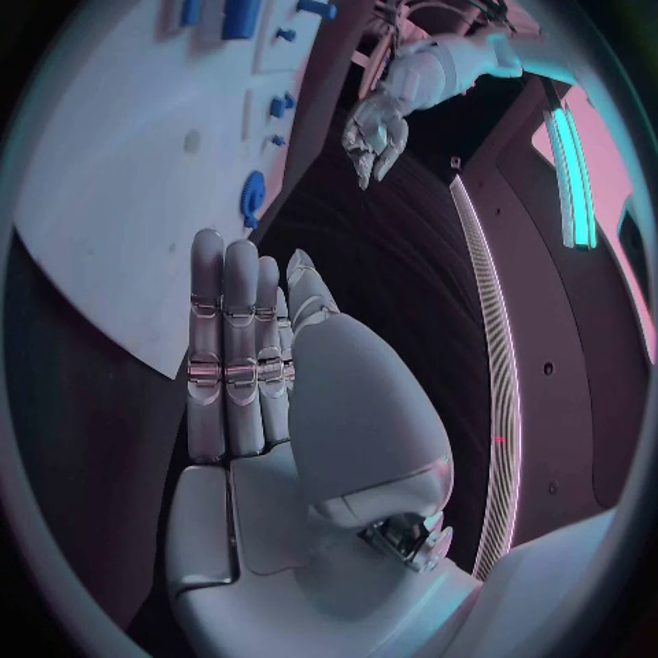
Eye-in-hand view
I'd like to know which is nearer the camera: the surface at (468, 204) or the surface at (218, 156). the surface at (218, 156)
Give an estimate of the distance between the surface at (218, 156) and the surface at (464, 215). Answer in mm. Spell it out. three thousand forty-two millimetres
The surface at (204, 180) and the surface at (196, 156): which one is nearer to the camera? the surface at (196, 156)
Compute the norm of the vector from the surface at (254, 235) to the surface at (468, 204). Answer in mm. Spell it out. three thousand six millimetres
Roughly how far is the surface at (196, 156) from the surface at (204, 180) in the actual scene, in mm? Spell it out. twenty-seven millimetres
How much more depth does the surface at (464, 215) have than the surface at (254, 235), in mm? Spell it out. one thousand six hundred forty-three millimetres
